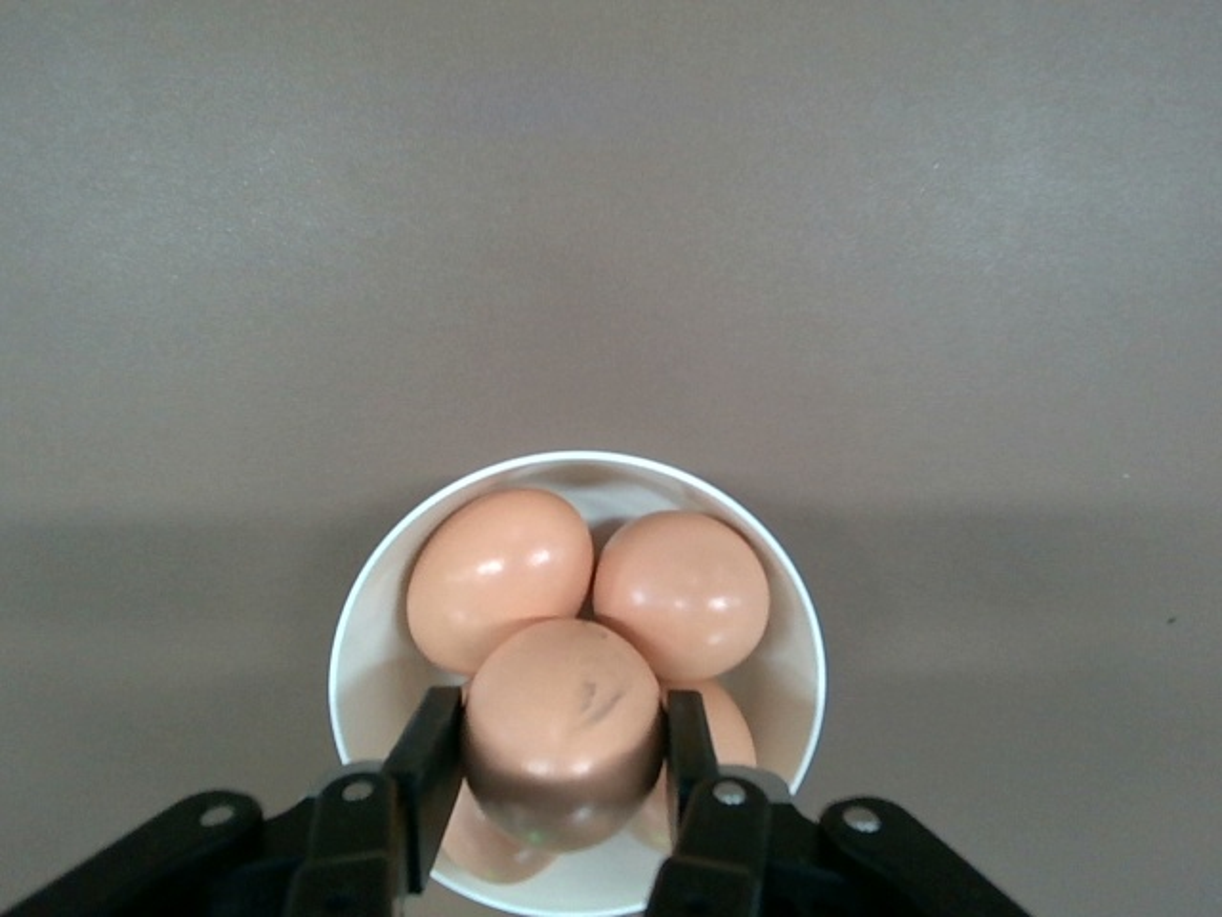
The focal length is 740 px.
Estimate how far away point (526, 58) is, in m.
0.200
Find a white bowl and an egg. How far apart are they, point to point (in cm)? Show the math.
White bowl: at (384, 677), depth ≈ 19.1 cm
Egg: at (506, 564), depth ≈ 17.5 cm
Offset in the image plane ≈ 4.7 cm
Depth offset = 19.1 - 17.5 = 1.6 cm
Total distance = sqrt(offset in the image plane^2 + depth offset^2) = sqrt(4.7^2 + 1.6^2) = 5.0 cm
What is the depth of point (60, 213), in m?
0.200
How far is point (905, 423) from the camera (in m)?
0.217
